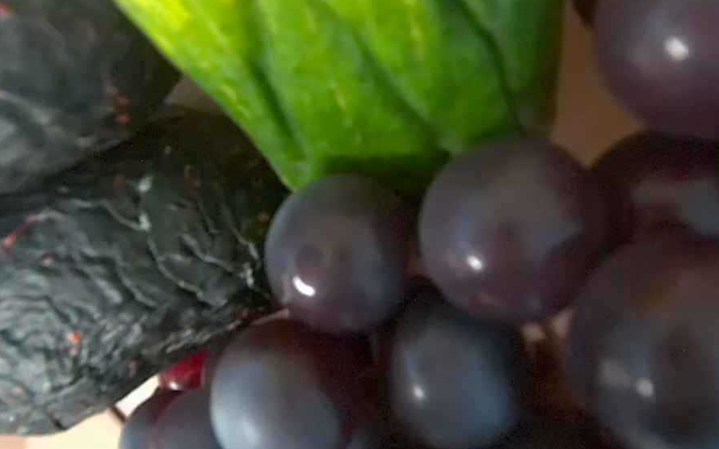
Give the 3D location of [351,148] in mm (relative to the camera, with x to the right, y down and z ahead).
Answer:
(-1, -9, 72)

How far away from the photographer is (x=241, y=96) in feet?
0.212

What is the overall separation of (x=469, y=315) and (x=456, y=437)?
0.054 feet

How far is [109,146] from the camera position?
0.077 metres

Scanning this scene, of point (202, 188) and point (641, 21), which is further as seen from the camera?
point (202, 188)

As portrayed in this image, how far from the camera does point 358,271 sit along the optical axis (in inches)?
2.74

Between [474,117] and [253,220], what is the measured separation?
1.46 inches

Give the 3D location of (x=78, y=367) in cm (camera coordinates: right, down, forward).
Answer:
(-4.3, 2.1, 8.0)

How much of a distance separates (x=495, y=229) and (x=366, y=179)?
0.061 ft

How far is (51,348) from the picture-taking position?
0.078 meters

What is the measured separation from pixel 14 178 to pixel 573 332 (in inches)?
2.97

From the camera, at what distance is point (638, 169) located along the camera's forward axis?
0.228ft

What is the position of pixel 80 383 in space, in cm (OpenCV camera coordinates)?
(-4.3, 2.3, 8.1)

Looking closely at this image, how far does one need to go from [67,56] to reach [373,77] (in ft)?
0.121

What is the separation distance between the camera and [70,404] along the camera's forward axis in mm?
83

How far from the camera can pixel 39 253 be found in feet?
0.247

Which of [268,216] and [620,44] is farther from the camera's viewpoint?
[268,216]

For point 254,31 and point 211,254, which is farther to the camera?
point 211,254

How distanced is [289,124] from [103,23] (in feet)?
0.083

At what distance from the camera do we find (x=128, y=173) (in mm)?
79

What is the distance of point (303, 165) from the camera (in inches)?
2.97
